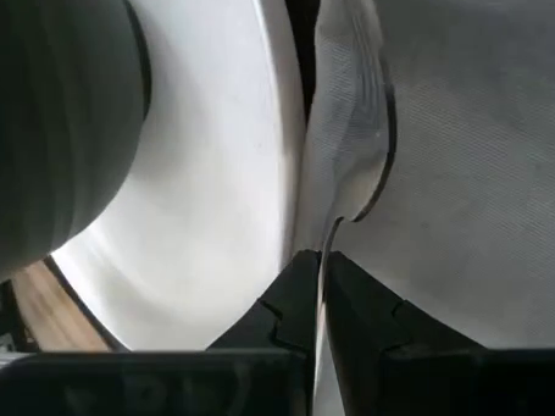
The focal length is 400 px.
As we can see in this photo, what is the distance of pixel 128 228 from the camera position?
0.229 m

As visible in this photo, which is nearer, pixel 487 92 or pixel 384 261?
pixel 487 92

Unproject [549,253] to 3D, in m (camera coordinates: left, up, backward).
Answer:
(-0.063, -0.010, -0.089)

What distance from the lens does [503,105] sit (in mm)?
85

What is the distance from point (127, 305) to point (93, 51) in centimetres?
15.9

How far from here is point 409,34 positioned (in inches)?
3.58

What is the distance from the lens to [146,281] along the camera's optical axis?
230 millimetres

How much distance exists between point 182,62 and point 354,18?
0.073 metres

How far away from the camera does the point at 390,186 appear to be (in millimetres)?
111

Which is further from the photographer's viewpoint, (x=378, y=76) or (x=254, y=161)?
(x=254, y=161)

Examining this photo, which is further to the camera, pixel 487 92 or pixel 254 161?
pixel 254 161

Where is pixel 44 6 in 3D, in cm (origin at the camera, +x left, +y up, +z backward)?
(6.2, 5.4, -10.7)

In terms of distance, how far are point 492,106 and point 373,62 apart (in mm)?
31

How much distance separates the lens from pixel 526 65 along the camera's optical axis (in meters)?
0.079

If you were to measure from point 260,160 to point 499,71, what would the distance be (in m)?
0.077

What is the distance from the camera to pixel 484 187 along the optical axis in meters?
0.094

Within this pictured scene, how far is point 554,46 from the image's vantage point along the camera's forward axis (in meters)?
0.074

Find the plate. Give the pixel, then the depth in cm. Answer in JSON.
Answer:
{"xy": [212, 157], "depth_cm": 15.6}
